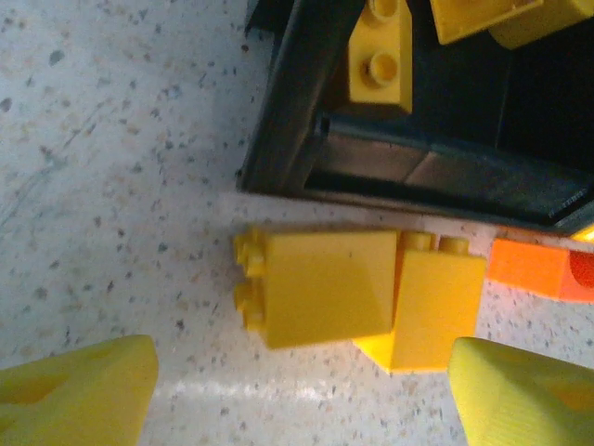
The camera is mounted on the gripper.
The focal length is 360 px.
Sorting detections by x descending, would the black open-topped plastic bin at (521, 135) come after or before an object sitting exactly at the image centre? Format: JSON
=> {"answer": "before"}
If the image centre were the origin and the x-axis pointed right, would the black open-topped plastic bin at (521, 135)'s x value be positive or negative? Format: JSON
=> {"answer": "positive"}
